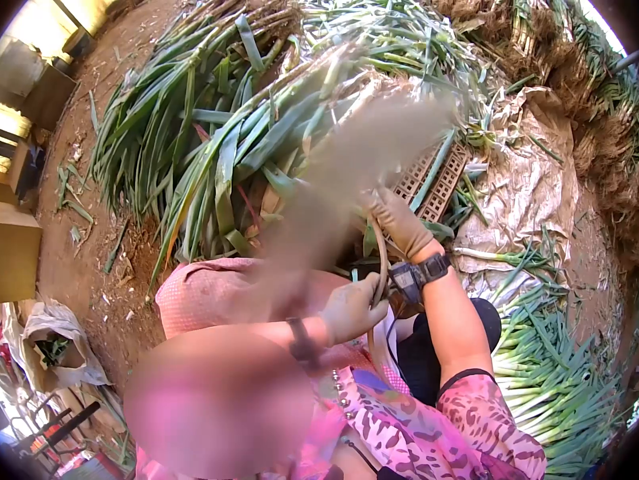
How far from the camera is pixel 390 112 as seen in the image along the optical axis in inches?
22.46

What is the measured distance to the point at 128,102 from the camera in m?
0.467

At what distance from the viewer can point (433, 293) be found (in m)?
0.353

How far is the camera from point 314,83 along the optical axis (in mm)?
516

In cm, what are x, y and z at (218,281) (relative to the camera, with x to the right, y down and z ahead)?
(-15.6, 6.4, 35.6)

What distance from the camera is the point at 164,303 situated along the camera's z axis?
309 millimetres

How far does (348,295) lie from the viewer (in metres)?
0.355

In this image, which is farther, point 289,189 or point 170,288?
point 289,189

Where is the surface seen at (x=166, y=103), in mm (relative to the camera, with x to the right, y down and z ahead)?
(-389, -349, 463)

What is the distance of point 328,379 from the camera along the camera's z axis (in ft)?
0.955

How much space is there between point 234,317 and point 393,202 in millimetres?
319

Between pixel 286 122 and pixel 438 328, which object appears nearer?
pixel 438 328

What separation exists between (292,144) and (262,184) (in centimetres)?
10.9

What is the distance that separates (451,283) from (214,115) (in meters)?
0.618

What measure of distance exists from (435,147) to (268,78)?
540 millimetres

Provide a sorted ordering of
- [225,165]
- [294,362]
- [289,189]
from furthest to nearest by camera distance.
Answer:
[289,189]
[225,165]
[294,362]

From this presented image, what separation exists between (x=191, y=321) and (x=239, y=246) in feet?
0.856

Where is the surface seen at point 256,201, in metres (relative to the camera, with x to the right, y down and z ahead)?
(-0.137, -0.084, 0.517)

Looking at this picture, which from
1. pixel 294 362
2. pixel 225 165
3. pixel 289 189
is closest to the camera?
pixel 294 362

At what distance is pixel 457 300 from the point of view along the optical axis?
1.061 ft

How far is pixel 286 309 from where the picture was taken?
18.71 inches

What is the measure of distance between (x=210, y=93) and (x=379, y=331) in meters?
0.740
